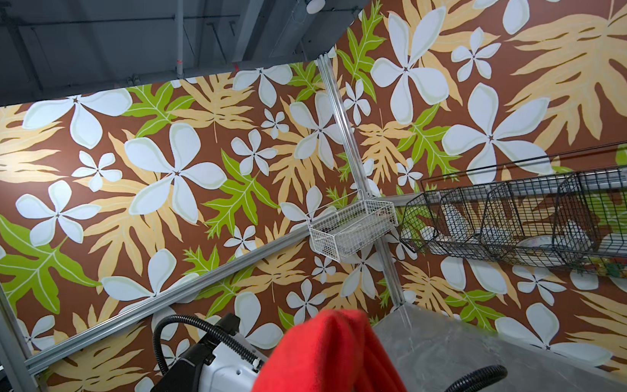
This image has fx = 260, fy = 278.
Estimate depth: point column 234, row 138. ~0.805 meters.
What is the distance between the camera and point column 376, row 314? ~1.013 meters.
Does the camera see point column 148, row 262 from a shorter distance than point column 61, row 51? Yes.
How far from the camera would you say point column 524, row 284 is? ~0.632 meters.
what is distance between point column 234, row 138 and point column 524, row 284 ~0.867 meters.
Please determine whether point column 43, row 332 is closer to the camera than point column 27, row 4. Yes.
In three-dimensional space, how far apart are point column 43, row 332 and point column 27, row 4? ~1.901 meters.
